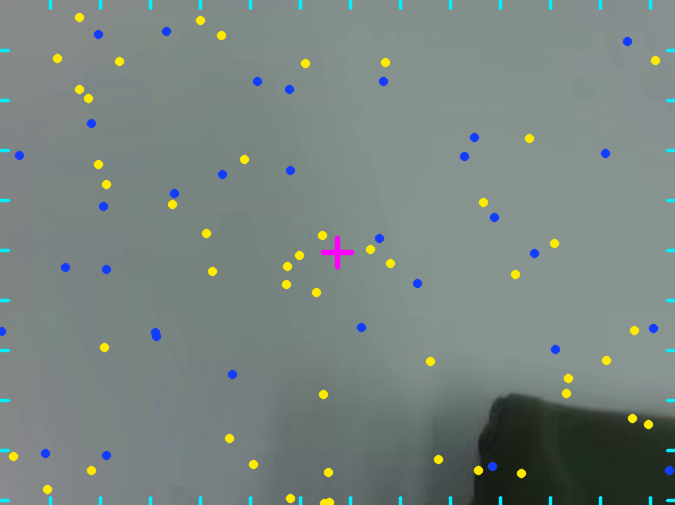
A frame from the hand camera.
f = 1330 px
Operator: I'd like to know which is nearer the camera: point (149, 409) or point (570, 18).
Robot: point (149, 409)
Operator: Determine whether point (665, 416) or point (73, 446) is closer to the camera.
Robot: point (73, 446)
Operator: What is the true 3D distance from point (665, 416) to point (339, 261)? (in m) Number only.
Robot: 0.082
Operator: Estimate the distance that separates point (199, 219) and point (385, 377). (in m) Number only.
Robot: 0.052
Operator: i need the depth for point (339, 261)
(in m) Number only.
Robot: 0.297
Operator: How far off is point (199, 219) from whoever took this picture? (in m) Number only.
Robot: 0.279
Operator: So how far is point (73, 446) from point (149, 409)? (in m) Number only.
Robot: 0.018
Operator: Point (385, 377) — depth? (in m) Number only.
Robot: 0.286
